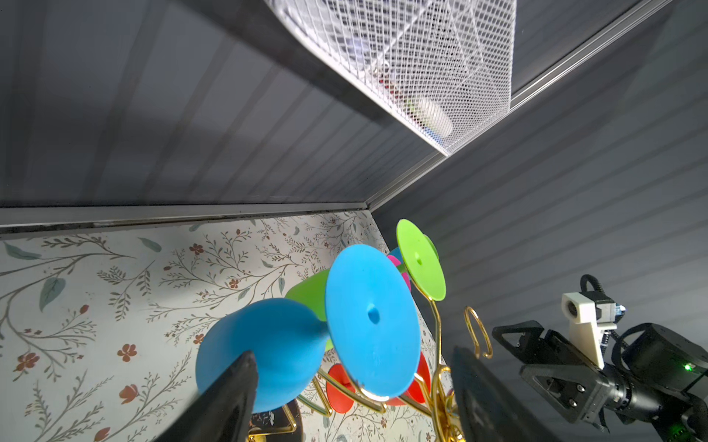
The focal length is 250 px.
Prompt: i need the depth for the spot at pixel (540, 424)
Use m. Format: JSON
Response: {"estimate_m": 0.061}

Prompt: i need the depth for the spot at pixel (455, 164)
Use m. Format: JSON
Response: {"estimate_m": 0.812}

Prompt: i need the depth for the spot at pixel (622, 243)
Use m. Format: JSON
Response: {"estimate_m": 0.614}

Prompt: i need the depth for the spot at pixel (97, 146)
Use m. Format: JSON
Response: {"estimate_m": 0.266}

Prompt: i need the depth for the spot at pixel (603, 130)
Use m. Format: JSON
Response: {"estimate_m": 0.622}

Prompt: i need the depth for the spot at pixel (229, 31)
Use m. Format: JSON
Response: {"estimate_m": 0.230}

